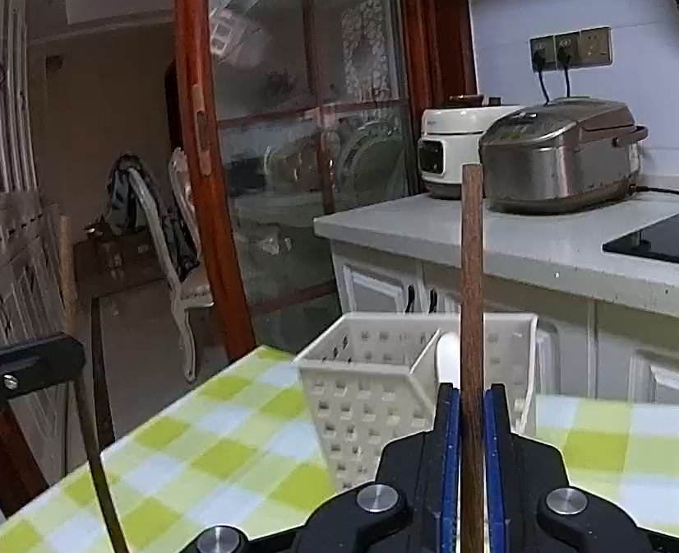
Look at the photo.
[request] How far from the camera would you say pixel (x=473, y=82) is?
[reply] 143 cm
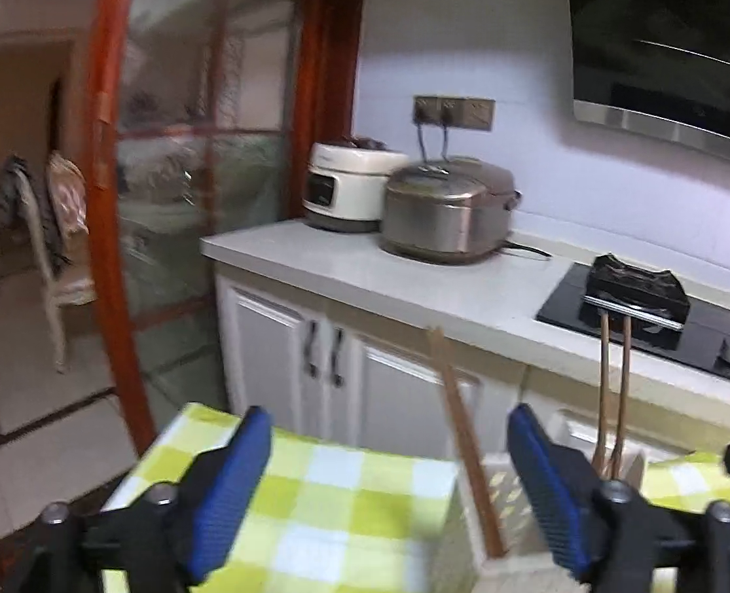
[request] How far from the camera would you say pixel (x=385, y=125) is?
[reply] 123 cm
